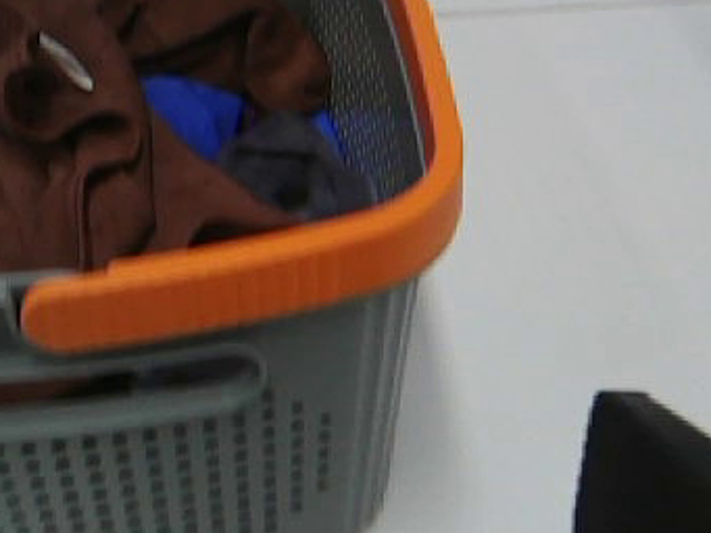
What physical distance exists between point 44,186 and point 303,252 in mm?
187

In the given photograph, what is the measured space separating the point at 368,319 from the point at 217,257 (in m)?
0.064

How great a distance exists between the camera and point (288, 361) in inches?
13.28

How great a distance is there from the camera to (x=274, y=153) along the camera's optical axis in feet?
1.685

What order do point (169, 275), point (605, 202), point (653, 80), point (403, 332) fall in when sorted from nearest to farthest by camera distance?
point (169, 275), point (403, 332), point (605, 202), point (653, 80)

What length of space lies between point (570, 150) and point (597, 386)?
0.593ft

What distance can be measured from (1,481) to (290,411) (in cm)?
10.5

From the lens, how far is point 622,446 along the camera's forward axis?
0.114 meters

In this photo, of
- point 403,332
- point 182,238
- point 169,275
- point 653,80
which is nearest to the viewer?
point 169,275

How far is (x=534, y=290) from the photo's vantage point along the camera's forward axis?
1.836 ft

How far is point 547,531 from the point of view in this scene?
45.9 cm

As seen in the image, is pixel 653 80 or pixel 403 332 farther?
pixel 653 80

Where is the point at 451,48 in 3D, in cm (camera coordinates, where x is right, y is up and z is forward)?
(6.7, 15.2, 72.0)

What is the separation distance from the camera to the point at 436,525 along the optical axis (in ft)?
1.504

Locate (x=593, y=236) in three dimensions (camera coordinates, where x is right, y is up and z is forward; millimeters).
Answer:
(131, 17, 590)

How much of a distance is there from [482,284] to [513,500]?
130 millimetres

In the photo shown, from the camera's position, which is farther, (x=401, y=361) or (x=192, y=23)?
(x=192, y=23)

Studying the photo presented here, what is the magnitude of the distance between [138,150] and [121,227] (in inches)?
2.31

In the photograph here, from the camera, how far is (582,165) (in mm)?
633

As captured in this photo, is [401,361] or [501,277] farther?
[501,277]

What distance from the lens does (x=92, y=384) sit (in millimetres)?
342

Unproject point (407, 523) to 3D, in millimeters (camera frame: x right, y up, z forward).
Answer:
(22, -110, 458)

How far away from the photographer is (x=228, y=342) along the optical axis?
1.037 ft
